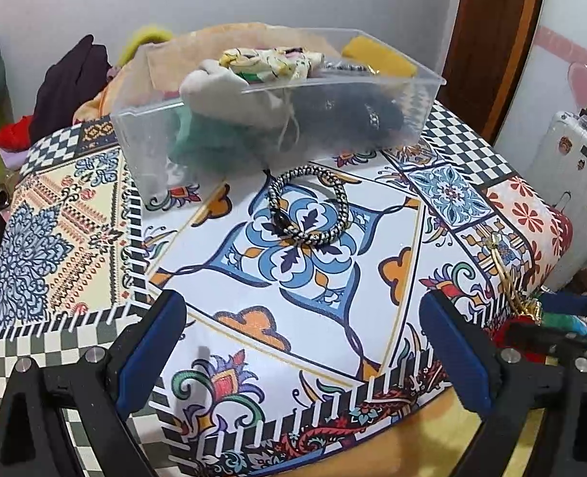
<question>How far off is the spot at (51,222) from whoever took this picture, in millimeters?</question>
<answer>186 mm</answer>
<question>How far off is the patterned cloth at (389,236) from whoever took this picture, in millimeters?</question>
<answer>193 mm</answer>
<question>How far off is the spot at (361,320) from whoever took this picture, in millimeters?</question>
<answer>158 mm</answer>
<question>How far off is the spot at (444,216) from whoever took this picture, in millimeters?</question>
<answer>206 mm</answer>
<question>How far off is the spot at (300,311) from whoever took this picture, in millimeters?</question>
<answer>160 mm</answer>
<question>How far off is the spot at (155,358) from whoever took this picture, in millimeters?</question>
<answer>83 mm</answer>
